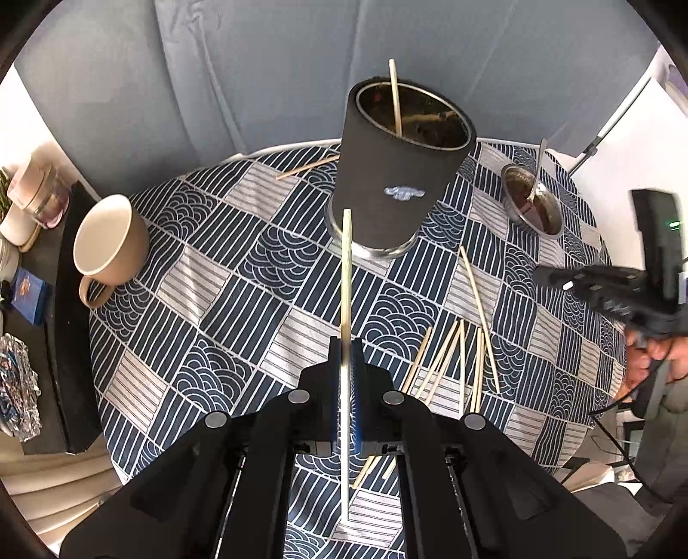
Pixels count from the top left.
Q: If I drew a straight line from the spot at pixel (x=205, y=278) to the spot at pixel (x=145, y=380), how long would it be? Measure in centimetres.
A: 13.7 centimeters
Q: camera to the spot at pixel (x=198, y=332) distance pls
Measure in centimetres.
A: 24.3 centimeters
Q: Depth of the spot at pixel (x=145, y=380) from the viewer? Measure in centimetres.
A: 21.3 centimeters
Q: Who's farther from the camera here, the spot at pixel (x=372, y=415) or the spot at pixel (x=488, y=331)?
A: the spot at pixel (x=488, y=331)
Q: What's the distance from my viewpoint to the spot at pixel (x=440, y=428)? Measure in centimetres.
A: 6.3 centimeters
